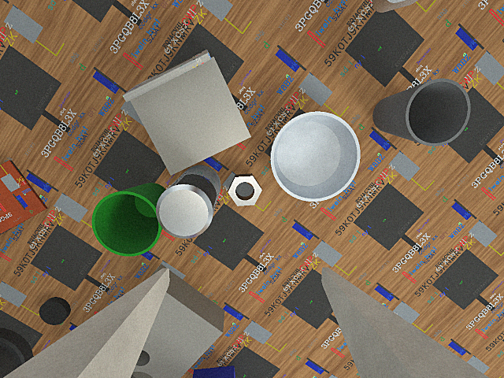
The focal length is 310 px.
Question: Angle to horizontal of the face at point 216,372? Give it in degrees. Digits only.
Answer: 90

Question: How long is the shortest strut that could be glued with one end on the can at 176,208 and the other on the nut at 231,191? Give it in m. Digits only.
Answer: 0.01

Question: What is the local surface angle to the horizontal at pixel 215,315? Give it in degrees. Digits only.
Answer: 90

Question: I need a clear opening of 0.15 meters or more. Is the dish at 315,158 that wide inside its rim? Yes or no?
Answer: No

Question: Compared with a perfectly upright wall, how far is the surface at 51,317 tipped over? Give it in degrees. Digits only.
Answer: 90

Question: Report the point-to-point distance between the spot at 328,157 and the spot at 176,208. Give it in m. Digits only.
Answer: 0.22

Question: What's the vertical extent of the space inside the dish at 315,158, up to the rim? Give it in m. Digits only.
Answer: 0.04

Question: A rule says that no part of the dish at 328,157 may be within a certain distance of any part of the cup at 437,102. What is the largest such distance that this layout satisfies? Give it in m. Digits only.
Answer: 0.04

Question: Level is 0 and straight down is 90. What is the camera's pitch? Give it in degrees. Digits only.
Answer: 77

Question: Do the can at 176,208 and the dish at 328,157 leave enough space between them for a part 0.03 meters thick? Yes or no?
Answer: Yes

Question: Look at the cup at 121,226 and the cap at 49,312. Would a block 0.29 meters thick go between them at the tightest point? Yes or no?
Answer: No

